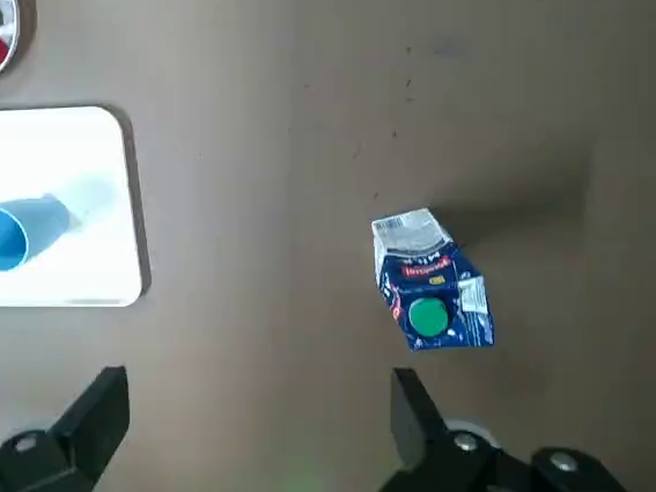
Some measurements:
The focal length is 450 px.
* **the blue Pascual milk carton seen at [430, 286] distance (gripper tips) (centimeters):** 26
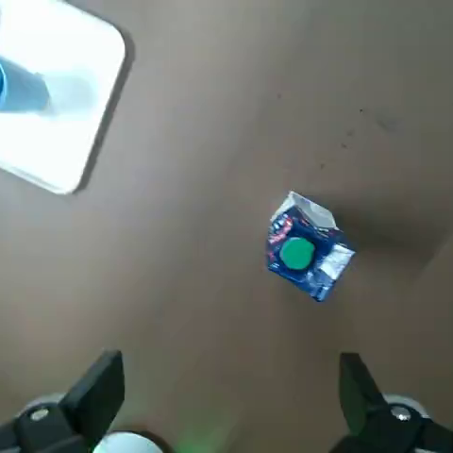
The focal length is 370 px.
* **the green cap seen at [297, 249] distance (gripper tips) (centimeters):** 24
